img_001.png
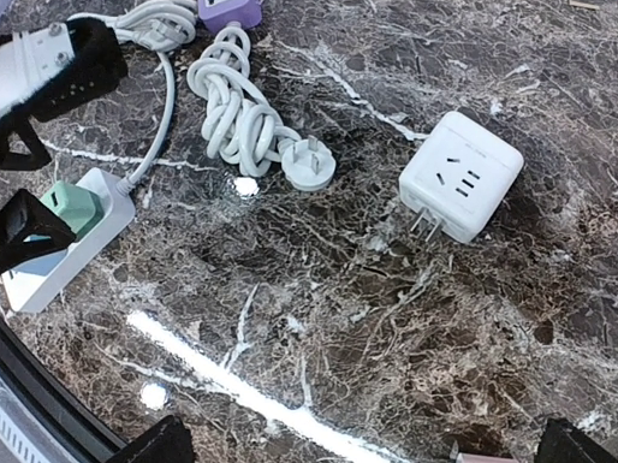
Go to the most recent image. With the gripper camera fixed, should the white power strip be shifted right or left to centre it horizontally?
right
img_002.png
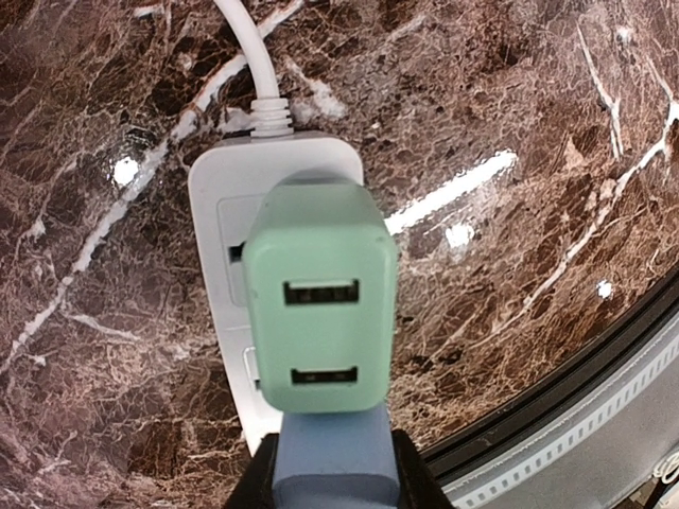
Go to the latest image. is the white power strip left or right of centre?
left
